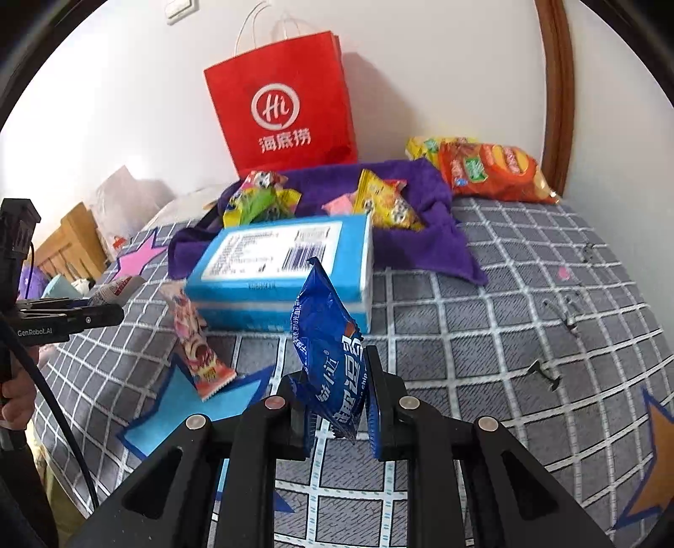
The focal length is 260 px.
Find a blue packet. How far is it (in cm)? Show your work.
Location: (326, 335)
Edge pixels: (296, 350), (363, 349)
Apparent span = √((363 - 296)² + (350 - 349)²) = 67 px
True span ≈ 2.4 cm
Distance = focal length · true span / apparent span = 260 · 2.4 / 67 = 9.3 cm
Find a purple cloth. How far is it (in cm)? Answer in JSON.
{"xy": [438, 248], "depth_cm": 22.2}
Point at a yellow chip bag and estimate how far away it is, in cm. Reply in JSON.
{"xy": [375, 197], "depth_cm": 25.4}
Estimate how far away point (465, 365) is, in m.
0.166
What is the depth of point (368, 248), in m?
0.190
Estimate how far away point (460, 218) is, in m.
0.294
